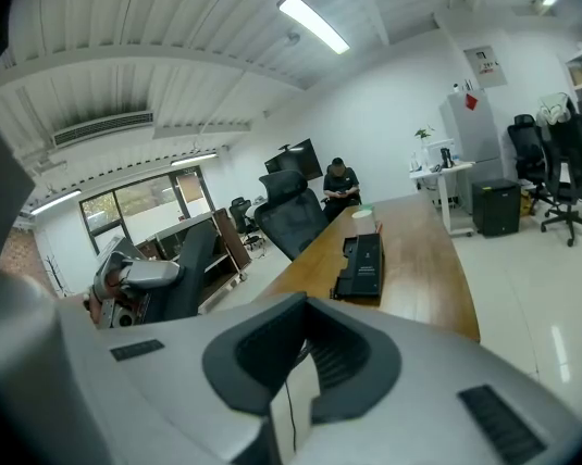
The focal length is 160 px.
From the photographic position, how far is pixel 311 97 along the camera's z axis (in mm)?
2286

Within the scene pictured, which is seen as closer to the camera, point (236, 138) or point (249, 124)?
point (249, 124)

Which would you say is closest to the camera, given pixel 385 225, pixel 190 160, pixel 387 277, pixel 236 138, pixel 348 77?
pixel 387 277

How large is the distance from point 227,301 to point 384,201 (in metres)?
1.956

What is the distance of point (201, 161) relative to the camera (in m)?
4.072

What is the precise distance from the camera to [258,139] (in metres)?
3.418

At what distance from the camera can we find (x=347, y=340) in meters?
0.069

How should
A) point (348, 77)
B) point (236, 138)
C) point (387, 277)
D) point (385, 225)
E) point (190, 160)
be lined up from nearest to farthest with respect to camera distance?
point (387, 277), point (385, 225), point (348, 77), point (190, 160), point (236, 138)

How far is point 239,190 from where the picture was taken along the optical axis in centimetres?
458.7

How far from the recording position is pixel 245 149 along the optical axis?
12.531 ft

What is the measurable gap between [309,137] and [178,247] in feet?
8.666

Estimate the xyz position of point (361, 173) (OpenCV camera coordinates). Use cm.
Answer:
(112.3, -93.2, 235.2)

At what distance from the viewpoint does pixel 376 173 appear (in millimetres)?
2205

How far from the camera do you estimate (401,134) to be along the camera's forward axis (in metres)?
1.735

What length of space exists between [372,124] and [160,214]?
496.1 centimetres

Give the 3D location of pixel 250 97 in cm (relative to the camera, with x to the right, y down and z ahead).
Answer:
(-76.5, -237.2, 231.9)

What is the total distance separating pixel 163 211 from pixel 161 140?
74.35 inches

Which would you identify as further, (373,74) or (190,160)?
(190,160)

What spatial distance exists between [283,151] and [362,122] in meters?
1.649

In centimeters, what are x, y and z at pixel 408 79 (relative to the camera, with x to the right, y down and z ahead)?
(156.0, -202.0, 131.4)

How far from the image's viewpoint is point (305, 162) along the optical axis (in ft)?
9.104

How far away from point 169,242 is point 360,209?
1.818 meters

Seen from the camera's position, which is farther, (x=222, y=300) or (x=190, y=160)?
(x=190, y=160)
